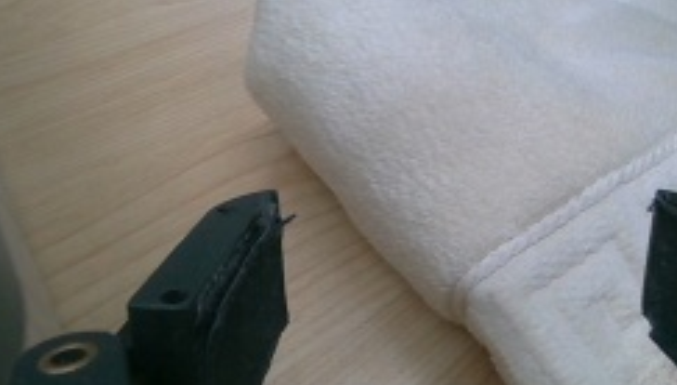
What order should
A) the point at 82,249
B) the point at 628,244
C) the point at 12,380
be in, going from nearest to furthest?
1. the point at 12,380
2. the point at 628,244
3. the point at 82,249

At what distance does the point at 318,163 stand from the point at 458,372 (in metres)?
0.074

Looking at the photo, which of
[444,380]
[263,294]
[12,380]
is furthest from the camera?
[444,380]

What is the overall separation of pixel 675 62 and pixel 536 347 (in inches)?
4.21

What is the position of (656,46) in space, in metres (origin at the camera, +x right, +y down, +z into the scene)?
(0.105, -0.048, 0.189)

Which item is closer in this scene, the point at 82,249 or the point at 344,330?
the point at 344,330

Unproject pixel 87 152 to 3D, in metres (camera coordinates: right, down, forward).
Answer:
(-0.091, -0.015, 0.231)

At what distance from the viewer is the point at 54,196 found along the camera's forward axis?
0.218 meters

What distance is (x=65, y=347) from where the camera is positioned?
7.0 centimetres

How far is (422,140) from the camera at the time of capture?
0.160 meters

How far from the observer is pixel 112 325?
18.7 cm

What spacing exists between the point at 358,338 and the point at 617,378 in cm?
7.4

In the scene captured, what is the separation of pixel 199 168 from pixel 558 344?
0.140m

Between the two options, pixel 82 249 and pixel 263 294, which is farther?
pixel 82 249

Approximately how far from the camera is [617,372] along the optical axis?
0.444 feet

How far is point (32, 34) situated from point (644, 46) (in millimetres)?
246

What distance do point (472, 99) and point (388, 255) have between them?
0.050m

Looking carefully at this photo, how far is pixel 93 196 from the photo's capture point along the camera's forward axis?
0.217 meters

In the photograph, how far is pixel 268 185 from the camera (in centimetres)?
21.8

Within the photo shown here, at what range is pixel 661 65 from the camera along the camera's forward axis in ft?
0.588

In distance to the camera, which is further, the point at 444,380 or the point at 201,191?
the point at 201,191

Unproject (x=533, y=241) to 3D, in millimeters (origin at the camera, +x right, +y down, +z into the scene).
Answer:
(49, 12, 146)

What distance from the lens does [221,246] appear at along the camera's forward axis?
83mm
